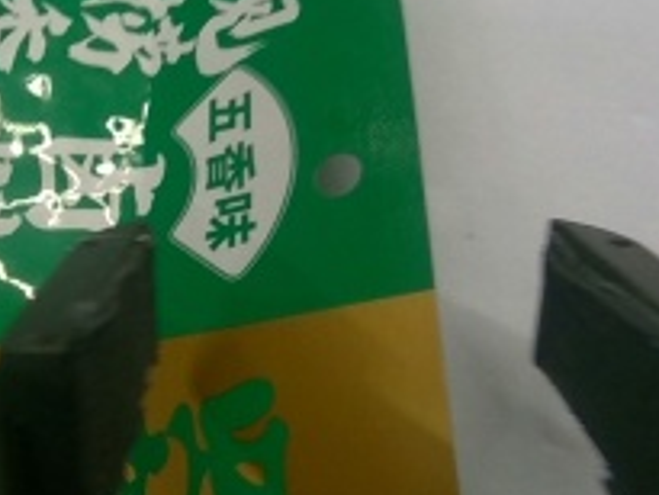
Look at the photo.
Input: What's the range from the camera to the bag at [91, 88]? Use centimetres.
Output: About 13.7 centimetres.
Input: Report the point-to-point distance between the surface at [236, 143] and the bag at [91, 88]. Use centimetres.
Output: About 3.6 centimetres.
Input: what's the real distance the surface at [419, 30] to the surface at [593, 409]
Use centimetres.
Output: About 10.0 centimetres.
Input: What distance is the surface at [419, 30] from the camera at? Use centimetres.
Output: About 15.6 centimetres.
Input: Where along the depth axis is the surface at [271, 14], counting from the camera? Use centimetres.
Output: About 13.3 centimetres.
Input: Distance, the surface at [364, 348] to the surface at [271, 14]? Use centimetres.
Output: About 6.8 centimetres.
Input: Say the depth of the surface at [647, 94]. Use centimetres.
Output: About 14.6 centimetres.
